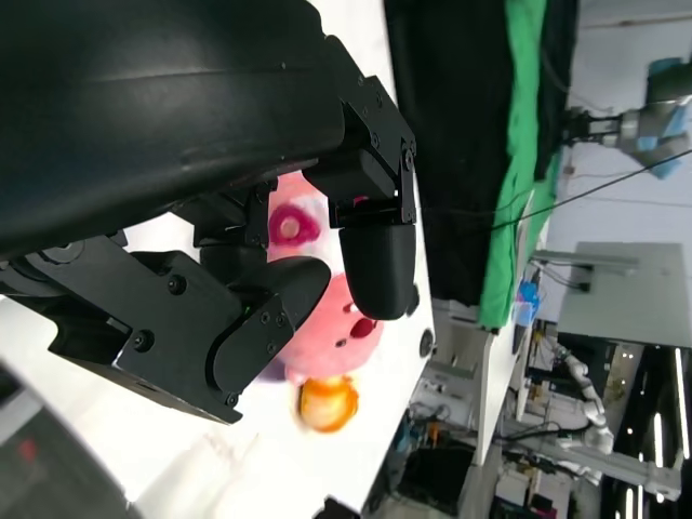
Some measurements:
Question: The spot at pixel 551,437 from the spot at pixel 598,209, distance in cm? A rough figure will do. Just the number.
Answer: 125

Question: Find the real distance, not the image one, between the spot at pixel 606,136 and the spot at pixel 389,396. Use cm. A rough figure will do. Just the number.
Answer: 99

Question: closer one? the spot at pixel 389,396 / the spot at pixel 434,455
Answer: spot at pixel 389,396

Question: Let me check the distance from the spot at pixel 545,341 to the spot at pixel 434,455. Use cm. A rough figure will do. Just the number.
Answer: 102

